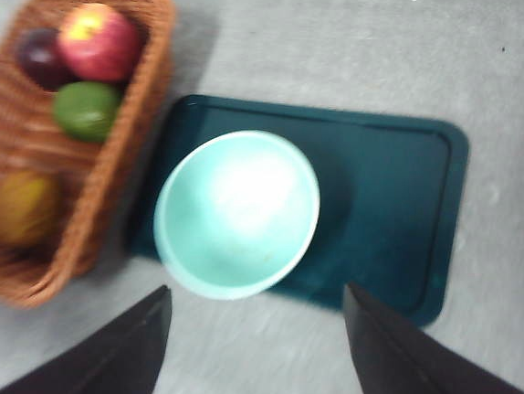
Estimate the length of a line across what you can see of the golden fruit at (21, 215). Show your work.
True size: about 6.9 cm
Opposite edges: (16, 247), (30, 170)
Apparent size = sqrt((30 - 16)^2 + (247 - 170)^2) = 78 px
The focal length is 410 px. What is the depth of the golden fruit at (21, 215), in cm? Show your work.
Depth = focal length * true size / apparent size = 410 * 6.9 / 78 = 36.3 cm
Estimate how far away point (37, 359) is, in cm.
36.4
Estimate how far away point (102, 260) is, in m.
0.379
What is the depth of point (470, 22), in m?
0.355
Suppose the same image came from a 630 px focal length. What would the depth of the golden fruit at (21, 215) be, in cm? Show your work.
Depth = focal length * true size / apparent size = 630 * 6.9 / 78 = 55.7 cm
